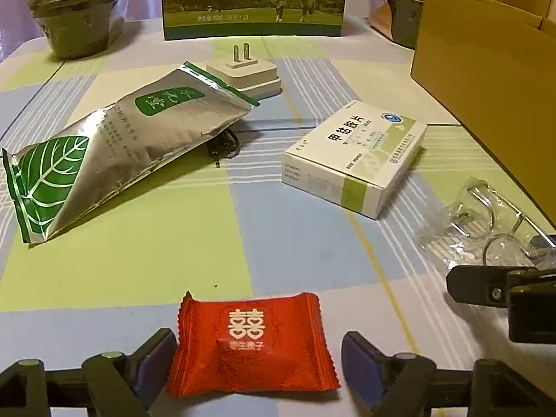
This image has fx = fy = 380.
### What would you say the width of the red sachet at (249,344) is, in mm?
36 millimetres

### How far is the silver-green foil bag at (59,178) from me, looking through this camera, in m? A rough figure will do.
0.21 metres

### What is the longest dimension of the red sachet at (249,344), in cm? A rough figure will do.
5 centimetres

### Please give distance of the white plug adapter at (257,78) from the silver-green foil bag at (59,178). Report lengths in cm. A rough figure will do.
20 centimetres

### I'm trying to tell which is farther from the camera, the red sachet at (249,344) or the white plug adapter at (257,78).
The white plug adapter

